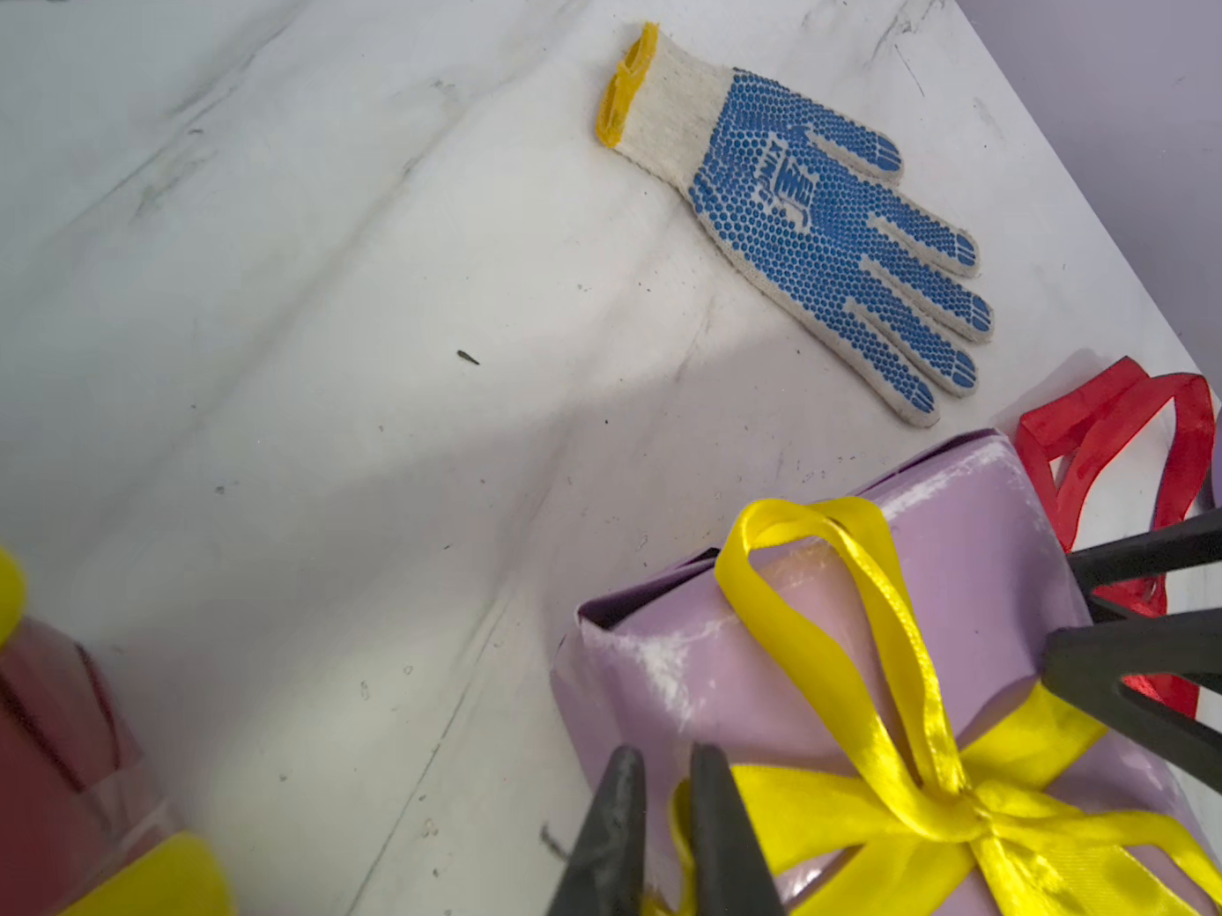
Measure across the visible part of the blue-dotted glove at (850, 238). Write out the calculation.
True span ≈ 21.1 cm
Edge pixels: (635, 43), (967, 345)
Span in the image = √((967 − 635)² + (345 − 43)²) = 449 px
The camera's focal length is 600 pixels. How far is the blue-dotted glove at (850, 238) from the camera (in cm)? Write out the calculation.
Depth = focal length × true span ÷ span in the image = 600 × 21.1 ÷ 449 = 28.2 cm
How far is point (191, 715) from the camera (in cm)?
14.4
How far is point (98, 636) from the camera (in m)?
0.141
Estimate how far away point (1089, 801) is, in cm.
14.7
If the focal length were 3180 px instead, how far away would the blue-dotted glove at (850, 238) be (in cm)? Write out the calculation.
Depth = focal length × true span ÷ span in the image = 3180 × 21.1 ÷ 449 = 149.4 cm
